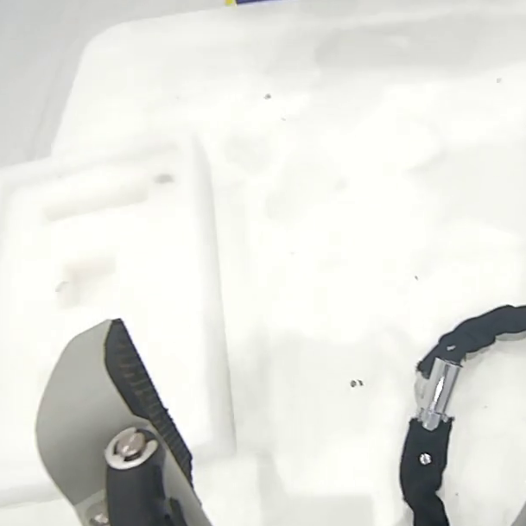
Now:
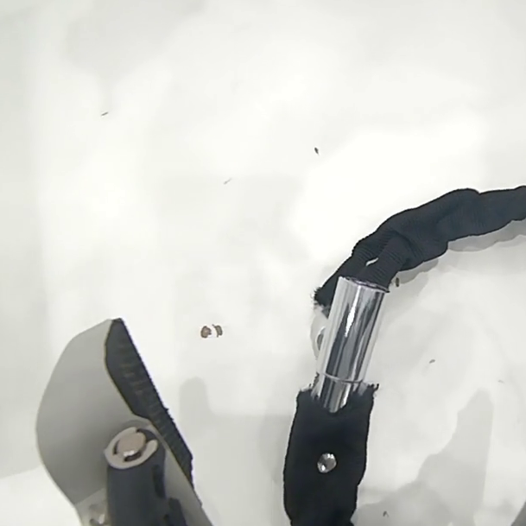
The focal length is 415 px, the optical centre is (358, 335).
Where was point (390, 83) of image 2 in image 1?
[461, 234]
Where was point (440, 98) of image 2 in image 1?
[493, 243]
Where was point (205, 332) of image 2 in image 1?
[353, 383]
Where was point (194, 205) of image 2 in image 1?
[345, 308]
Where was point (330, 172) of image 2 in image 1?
[425, 290]
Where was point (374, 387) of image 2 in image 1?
[452, 418]
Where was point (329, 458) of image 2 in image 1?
[426, 456]
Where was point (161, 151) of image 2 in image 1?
[325, 276]
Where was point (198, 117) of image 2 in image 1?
[346, 255]
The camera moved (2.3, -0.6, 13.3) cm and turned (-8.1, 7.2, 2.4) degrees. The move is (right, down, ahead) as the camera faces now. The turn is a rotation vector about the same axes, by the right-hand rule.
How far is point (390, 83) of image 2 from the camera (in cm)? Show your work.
Match in image 1: (461, 234)
Lens distortion: too large to triangulate
Estimated depth ≈ 22.1 cm
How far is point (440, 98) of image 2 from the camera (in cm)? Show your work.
Match in image 1: (493, 243)
Lens distortion: too large to triangulate
Estimated depth ≈ 22.0 cm
